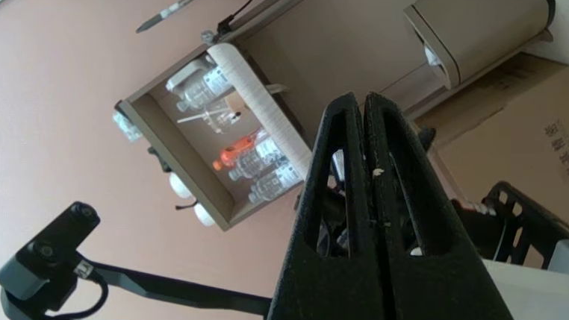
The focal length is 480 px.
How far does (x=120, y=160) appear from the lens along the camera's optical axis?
1.551 metres

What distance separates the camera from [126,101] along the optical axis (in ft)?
4.573

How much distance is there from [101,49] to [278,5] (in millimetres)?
568

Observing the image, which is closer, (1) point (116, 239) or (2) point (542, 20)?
(2) point (542, 20)

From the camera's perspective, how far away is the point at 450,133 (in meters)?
1.348

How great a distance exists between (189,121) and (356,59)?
530mm

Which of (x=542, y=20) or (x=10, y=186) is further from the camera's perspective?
(x=10, y=186)

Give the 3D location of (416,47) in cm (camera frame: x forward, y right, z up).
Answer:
(138.0, 39.0, 33.5)

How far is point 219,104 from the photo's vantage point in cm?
139.4

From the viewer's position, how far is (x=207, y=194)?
146.0 cm

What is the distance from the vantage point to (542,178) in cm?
135.8

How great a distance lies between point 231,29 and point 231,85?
0.150 m

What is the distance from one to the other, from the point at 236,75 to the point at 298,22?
269mm

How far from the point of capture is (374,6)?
1.344 metres

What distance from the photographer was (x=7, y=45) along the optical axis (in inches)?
56.89

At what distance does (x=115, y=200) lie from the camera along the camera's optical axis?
159.1 cm

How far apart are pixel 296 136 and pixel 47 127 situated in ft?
2.582

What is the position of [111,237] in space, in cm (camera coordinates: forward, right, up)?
(163.1, -55.8, -24.8)

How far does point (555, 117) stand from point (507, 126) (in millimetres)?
140

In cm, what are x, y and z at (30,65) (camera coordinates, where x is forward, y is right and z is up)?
(146.4, -75.0, 28.4)
